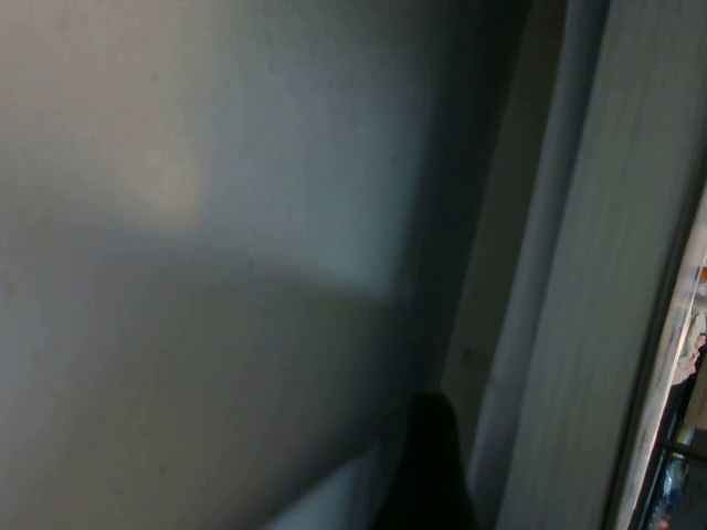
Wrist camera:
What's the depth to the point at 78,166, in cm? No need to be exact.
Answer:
7 centimeters
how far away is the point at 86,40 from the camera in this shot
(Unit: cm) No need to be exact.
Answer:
7 centimeters
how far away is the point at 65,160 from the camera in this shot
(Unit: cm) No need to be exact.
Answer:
7 centimeters
